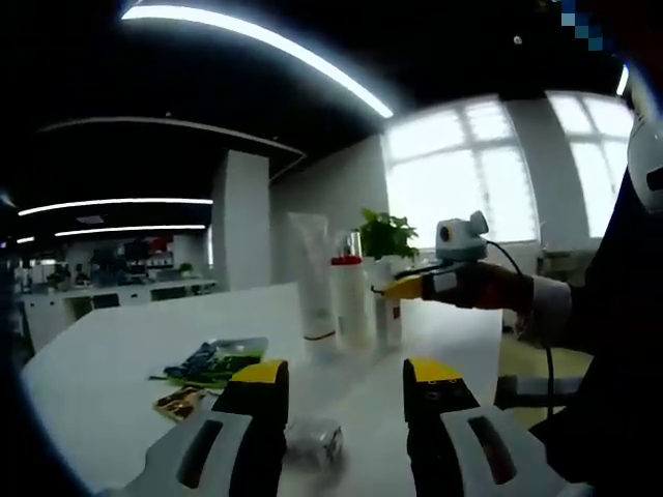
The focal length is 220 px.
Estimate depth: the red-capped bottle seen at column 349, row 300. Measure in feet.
Its depth is about 1.0 feet.
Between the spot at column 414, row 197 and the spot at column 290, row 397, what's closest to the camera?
The spot at column 290, row 397 is in front.
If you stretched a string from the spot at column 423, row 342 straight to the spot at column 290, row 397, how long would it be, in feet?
I get 0.7 feet.
